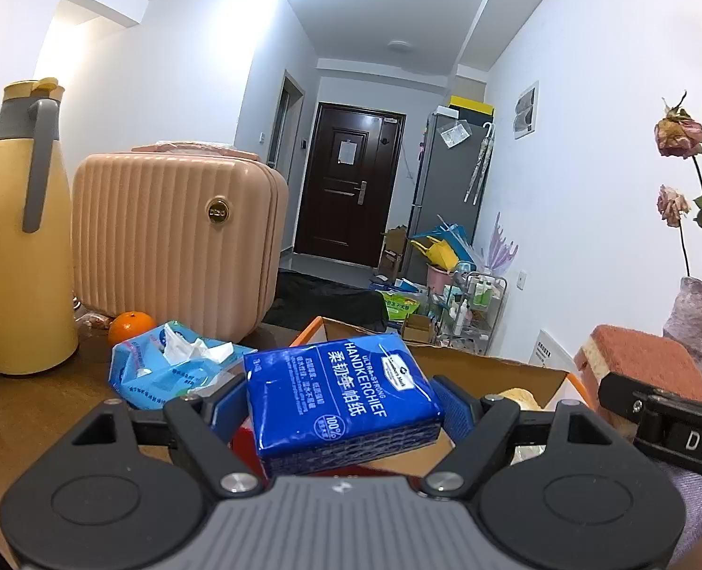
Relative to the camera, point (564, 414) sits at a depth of 0.08 m.
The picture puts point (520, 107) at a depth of 1.92 m.
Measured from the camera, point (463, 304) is 1.96 m away.
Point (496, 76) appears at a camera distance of 2.66 m.
